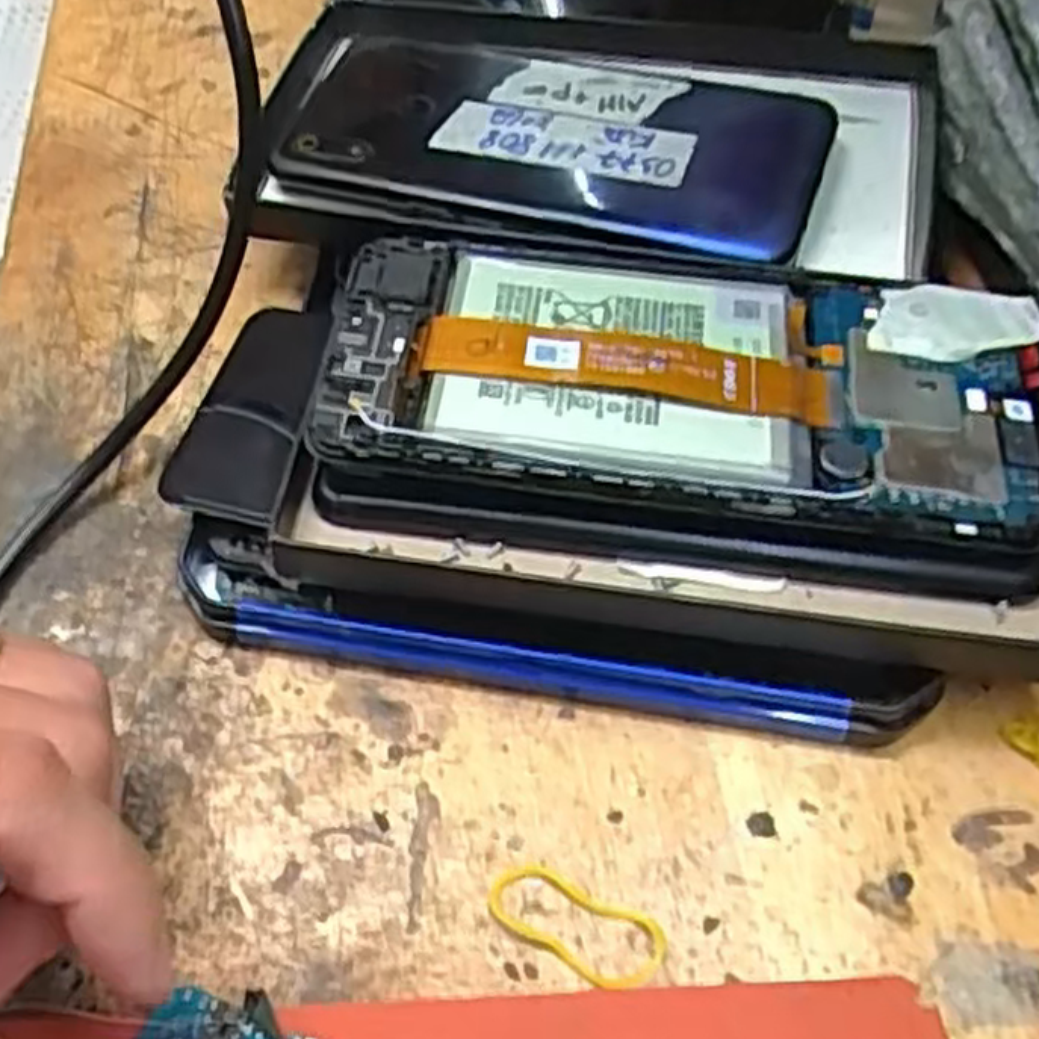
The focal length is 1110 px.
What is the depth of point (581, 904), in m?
0.223
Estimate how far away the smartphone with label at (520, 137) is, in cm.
32.0
